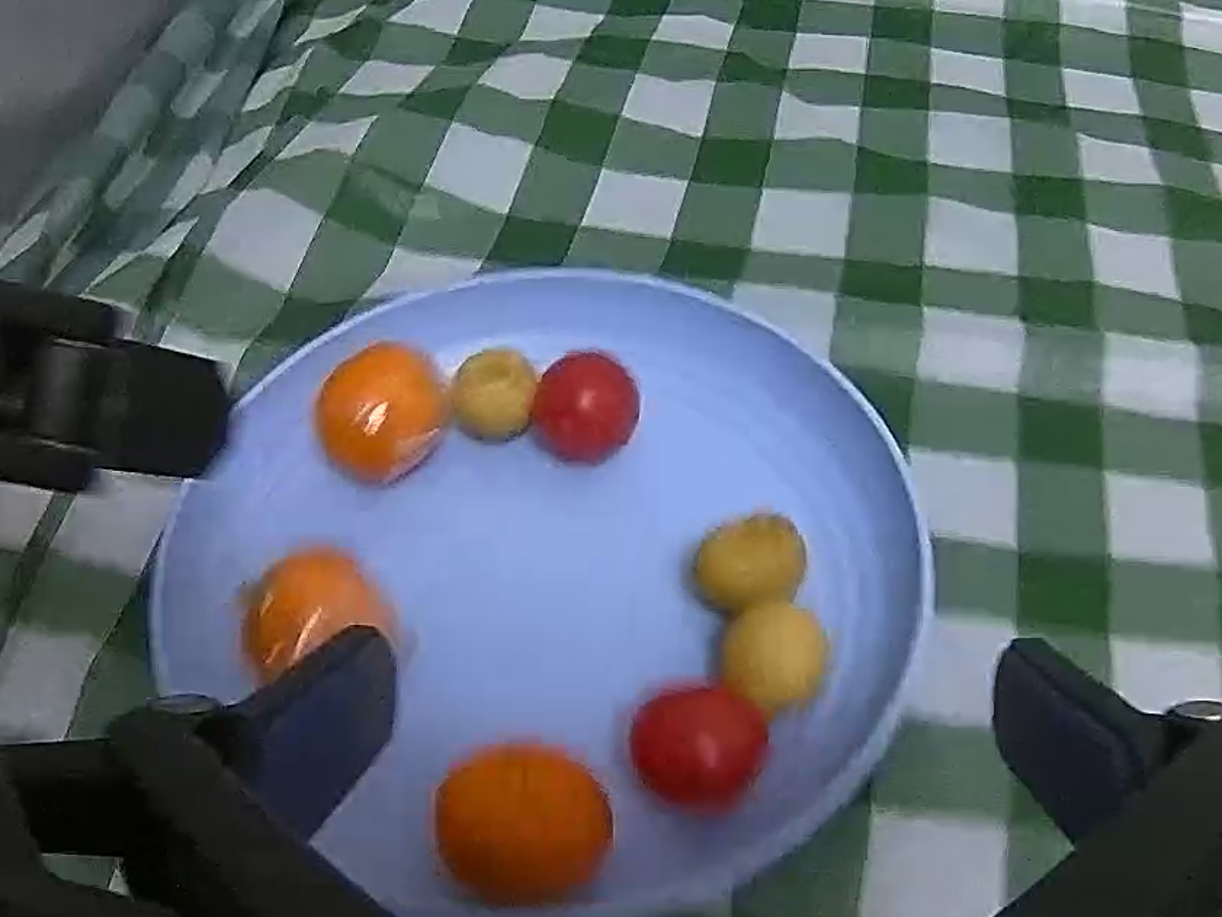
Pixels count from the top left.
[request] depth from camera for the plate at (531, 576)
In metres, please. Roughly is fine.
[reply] 0.28 metres
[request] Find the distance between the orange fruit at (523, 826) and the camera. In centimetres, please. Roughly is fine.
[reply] 21 centimetres
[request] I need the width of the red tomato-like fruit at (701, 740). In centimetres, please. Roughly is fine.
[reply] 3 centimetres
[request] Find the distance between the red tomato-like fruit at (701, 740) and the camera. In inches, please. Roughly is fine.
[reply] 9 inches
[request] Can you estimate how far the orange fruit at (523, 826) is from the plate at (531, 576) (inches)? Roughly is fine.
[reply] 3 inches
